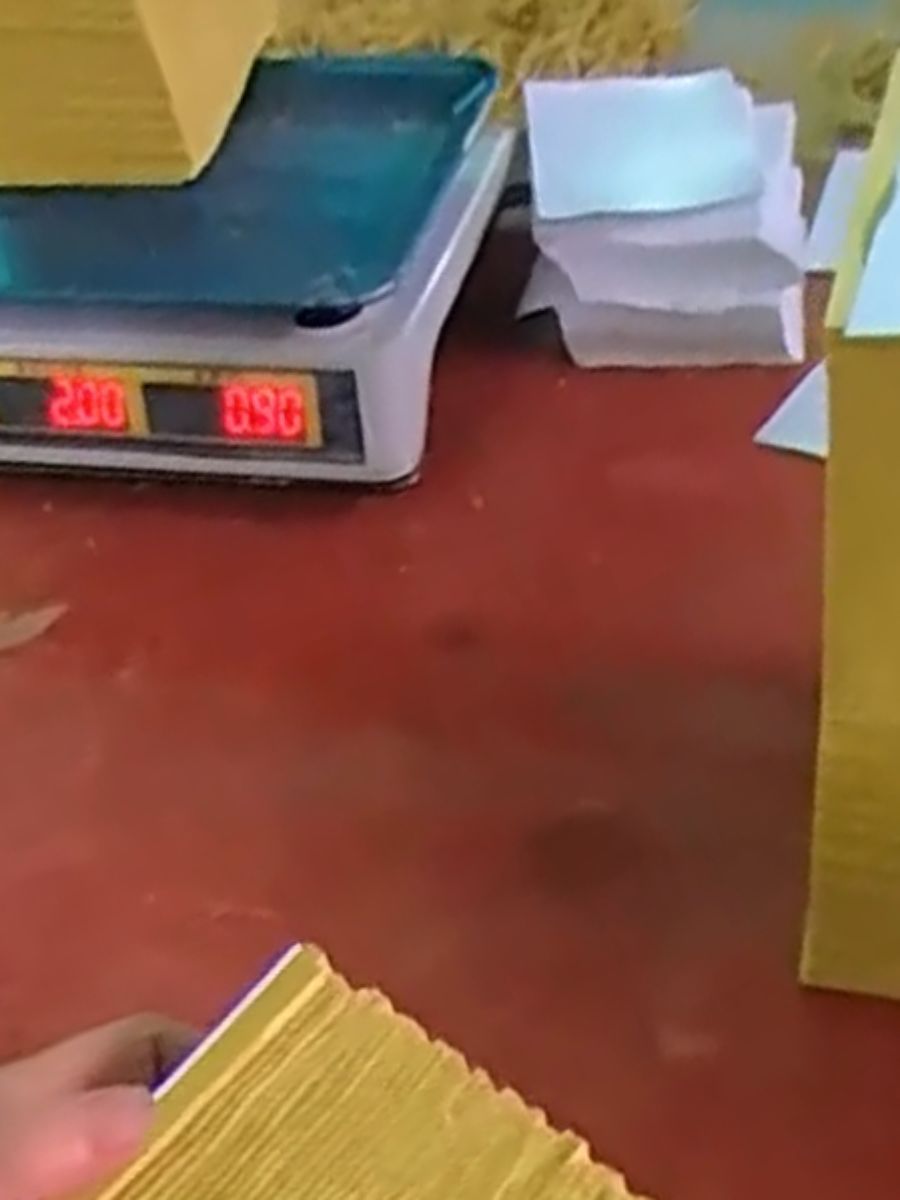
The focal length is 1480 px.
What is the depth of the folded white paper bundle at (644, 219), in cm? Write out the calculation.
Endpoints: (659, 76), (659, 369)
Real size ≈ 15.7 cm
Apparent size = 369 - 76 = 293 px
Depth = focal length × real size / apparent size = 1480 × 15.7 / 293 = 79.3 cm
